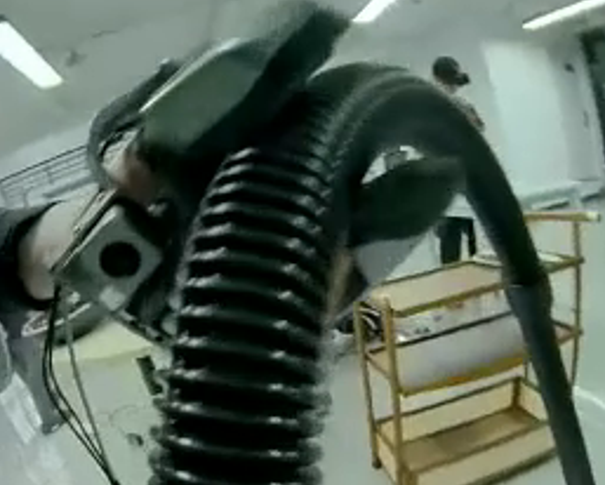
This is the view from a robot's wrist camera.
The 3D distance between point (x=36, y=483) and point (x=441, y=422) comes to 1.97 m.
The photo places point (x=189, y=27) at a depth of 3.33 m.
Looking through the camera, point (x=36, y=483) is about 1.21 m away.
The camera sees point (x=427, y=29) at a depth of 5.01 m.
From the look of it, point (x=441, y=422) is 1.22 m from the camera.
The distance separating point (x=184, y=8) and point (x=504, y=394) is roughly 3.65 m.
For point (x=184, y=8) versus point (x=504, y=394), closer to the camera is point (x=504, y=394).
